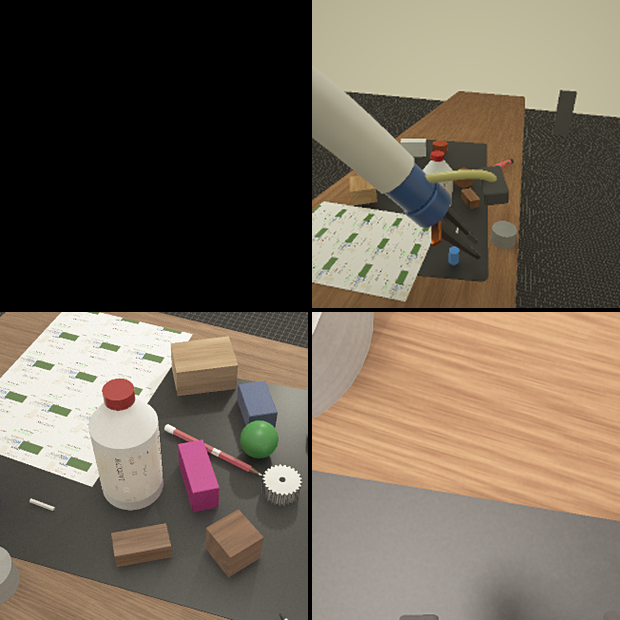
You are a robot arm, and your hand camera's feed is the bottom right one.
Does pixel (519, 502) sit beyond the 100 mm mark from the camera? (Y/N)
Y
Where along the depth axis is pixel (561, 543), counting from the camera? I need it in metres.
0.162 m
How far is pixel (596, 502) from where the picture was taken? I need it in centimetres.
16.3 cm
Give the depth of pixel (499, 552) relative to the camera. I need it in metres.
0.164 m
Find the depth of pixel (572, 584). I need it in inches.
6.3 in
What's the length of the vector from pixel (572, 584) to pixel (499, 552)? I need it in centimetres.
1.6 cm
